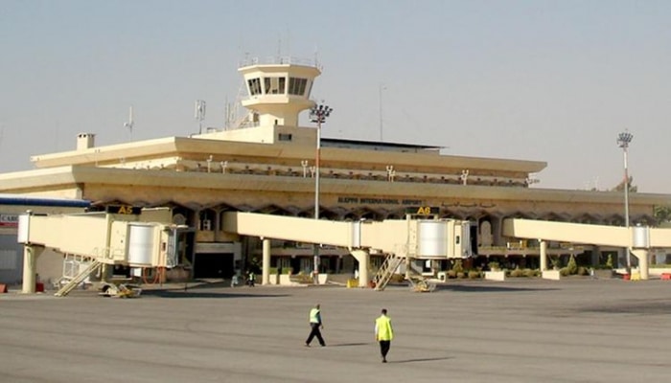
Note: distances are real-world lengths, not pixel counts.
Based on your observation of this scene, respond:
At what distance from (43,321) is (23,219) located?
26.7 m

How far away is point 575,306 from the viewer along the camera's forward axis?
170 feet

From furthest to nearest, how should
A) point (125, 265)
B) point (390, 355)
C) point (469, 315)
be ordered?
point (125, 265) > point (469, 315) > point (390, 355)

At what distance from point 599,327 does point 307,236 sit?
40742mm

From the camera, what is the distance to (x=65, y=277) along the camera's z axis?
2579 inches

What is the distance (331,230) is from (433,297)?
49.2 feet

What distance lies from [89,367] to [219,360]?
3.88 m

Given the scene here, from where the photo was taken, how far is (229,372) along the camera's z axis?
25.9m

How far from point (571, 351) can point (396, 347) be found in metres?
5.93

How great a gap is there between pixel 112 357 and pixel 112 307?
22937mm

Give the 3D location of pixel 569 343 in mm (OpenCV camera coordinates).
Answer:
(8231, 5336, 33281)

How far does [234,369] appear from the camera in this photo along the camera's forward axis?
26688mm

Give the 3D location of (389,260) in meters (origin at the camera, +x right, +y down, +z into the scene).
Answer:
(4.12, 5.28, 72.06)

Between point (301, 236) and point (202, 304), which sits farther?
point (301, 236)

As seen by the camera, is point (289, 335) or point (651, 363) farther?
point (289, 335)

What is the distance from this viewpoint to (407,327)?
40.3m

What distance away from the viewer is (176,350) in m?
31.0

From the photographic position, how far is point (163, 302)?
5691 cm

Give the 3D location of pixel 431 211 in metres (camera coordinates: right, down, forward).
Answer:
(7.21, 1.47, 70.94)

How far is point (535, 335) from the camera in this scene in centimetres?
3622

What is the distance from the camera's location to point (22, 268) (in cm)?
7444

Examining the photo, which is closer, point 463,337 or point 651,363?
point 651,363

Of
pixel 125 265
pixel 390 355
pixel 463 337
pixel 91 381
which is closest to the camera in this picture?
pixel 91 381
